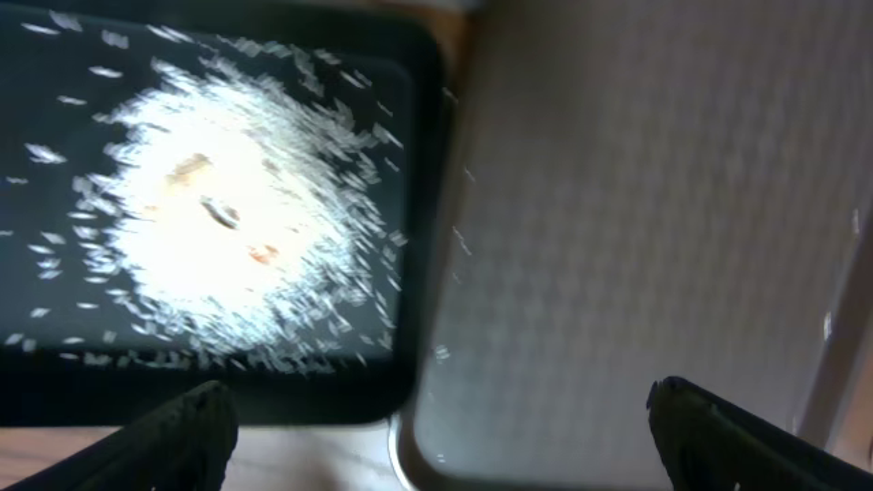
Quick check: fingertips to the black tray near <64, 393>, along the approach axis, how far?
8.4 cm
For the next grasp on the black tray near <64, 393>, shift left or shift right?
left
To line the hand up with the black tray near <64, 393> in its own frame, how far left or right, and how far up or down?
left: 17.6 cm, down: 8.1 cm
